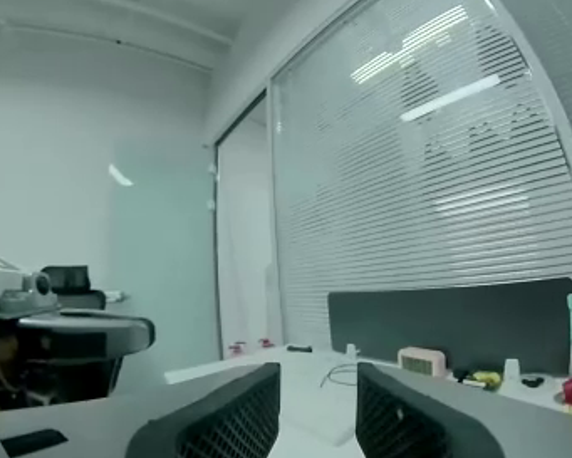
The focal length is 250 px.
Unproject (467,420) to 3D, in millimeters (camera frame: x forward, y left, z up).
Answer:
(55, -56, -60)

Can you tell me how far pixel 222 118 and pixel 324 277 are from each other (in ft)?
5.628

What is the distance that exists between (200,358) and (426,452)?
88.26 inches

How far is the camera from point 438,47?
0.708 m

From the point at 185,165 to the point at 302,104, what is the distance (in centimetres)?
133.0

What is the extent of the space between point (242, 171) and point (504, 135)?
173.8 centimetres

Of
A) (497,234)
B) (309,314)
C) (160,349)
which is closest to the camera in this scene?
(497,234)

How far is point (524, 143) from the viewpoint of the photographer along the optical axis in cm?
50.2

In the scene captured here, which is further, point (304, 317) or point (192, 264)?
point (192, 264)

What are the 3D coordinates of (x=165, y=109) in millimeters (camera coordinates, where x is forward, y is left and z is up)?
(2187, 1143, 1122)

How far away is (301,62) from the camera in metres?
1.349

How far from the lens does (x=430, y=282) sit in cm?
70.7

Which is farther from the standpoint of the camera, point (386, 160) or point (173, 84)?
point (173, 84)

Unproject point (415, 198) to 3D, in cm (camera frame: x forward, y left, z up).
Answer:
(77.5, -42.6, 10.4)

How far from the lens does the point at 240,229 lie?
1959 mm

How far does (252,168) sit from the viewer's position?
1.877 m

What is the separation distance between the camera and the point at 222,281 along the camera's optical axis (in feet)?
6.808

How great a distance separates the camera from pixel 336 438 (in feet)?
1.186

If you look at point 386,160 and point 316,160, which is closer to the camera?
point 386,160

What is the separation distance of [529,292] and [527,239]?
14.7 cm

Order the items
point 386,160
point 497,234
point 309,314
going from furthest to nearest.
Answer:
point 309,314 → point 386,160 → point 497,234

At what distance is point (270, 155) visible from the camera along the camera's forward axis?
4.688 feet

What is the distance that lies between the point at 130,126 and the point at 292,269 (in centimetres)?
194.0
